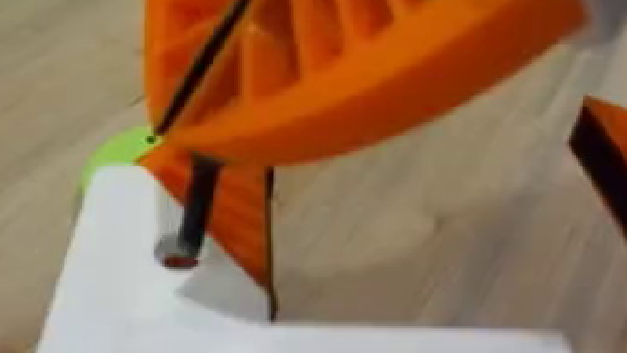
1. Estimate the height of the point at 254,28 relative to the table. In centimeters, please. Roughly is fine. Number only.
24
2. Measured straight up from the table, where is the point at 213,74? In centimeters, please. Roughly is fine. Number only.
23
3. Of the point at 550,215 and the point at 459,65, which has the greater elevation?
point at 459,65
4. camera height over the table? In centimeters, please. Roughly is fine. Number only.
29
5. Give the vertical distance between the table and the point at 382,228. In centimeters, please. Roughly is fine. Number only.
0
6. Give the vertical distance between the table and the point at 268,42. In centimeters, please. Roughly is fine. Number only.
24
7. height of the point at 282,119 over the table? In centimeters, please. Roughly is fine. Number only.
23
